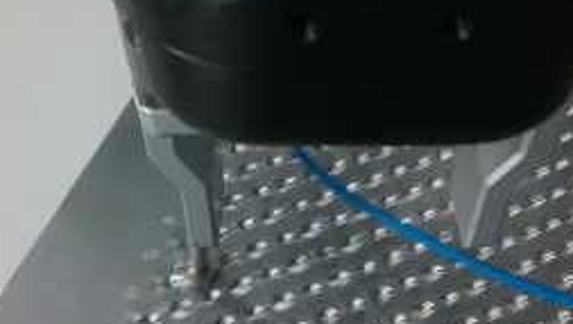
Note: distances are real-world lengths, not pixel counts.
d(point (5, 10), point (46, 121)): 92 mm
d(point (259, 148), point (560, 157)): 160 mm
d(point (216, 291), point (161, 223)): 43 mm
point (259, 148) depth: 347 mm
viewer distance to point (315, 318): 295 mm
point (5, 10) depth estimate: 406 mm
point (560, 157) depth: 366 mm
